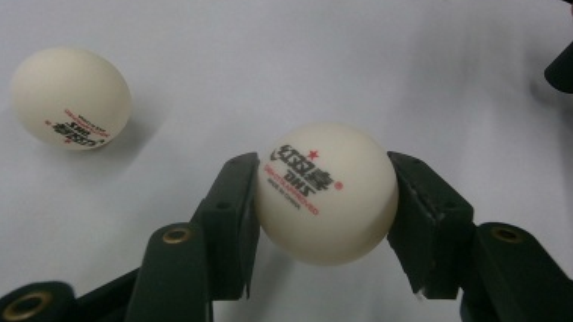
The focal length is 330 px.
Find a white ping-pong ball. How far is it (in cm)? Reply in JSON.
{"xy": [68, 86], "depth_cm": 11.4}
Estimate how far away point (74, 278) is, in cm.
11.5
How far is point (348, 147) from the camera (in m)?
0.07
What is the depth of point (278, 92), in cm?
17.9
